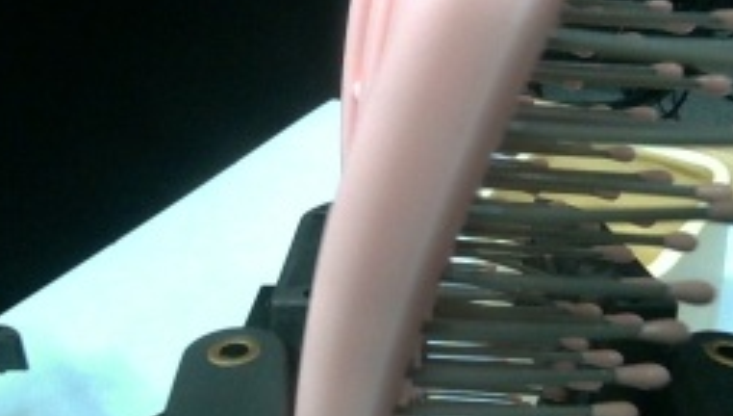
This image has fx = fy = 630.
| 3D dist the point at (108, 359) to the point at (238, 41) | 92 centimetres |
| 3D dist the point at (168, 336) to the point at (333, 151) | 21 centimetres |
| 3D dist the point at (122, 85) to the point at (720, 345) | 110 centimetres |
